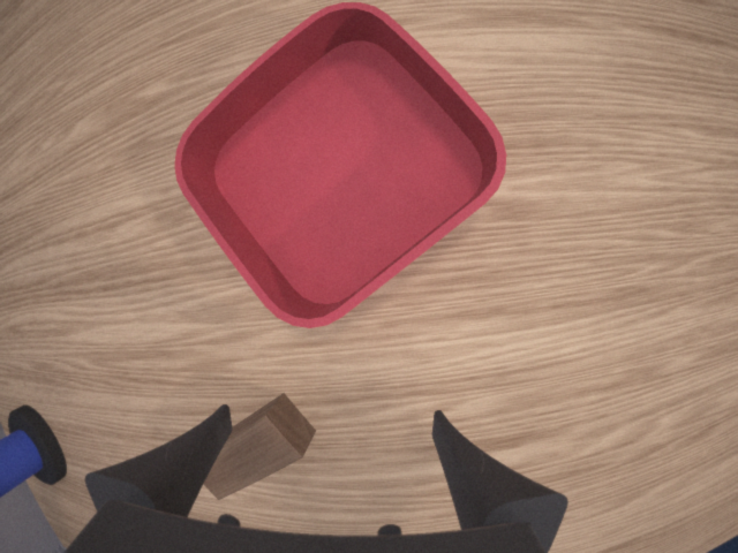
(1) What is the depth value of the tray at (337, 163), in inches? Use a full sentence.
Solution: The camera is separated from the tray at (337, 163) by 7.3 inches.
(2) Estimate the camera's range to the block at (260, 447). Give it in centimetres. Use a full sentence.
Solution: Looking through the camera, the block at (260, 447) is about 18.0 centimetres away.
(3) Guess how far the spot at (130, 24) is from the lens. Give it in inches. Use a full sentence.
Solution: Seen from the camera, the spot at (130, 24) lies at a depth of 7.5 inches.
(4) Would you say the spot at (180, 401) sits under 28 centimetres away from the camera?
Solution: Yes
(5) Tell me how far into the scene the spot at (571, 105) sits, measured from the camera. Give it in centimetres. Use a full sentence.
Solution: The distance from the camera to the spot at (571, 105) is 16.9 centimetres.
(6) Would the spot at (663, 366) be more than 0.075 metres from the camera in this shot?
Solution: Yes
